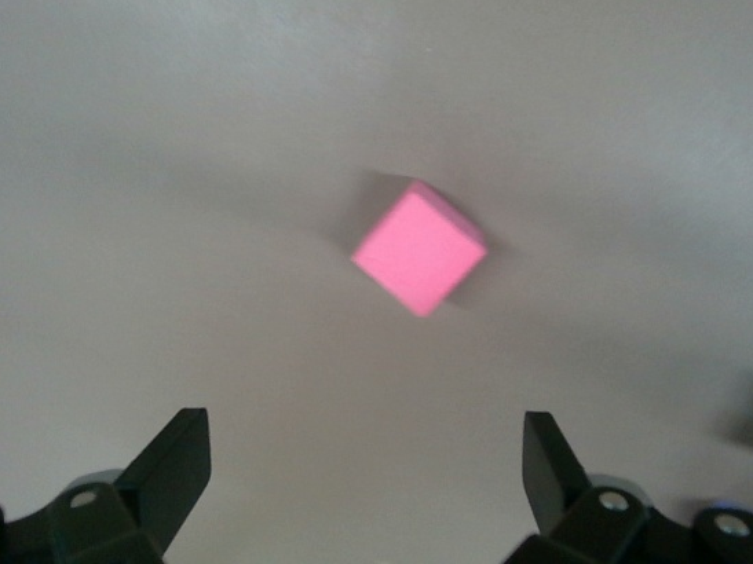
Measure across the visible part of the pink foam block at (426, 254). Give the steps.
Physical span ≈ 6.3 cm
Endpoints: (382, 217), (459, 282)
Span in the image = √((459 − 382)² + (282 − 217)²) = 101 px
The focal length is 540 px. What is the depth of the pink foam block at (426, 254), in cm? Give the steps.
Depth = focal length × physical span / span in the image = 540 × 6.3 / 101 = 33.7 cm
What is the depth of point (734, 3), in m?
0.34
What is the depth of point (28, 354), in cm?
44.9
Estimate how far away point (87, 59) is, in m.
0.39
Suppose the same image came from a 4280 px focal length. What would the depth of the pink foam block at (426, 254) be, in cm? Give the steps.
Depth = focal length × physical span / span in the image = 4280 × 6.3 / 101 = 267.0 cm
